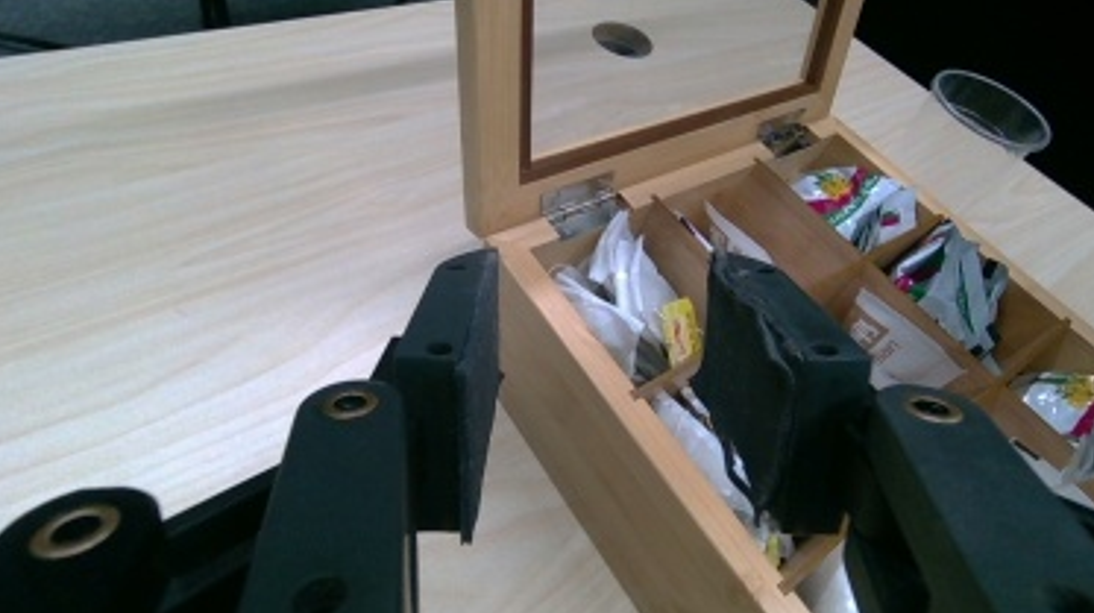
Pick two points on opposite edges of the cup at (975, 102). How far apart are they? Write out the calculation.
Real size: about 7.0 cm
Edges: (933, 79), (1049, 142)
Size in the image = sqrt((1049 - 933)^2 + (142 - 79)^2) = 132 px
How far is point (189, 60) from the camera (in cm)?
37.5
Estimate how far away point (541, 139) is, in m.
0.250
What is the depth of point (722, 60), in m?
0.291
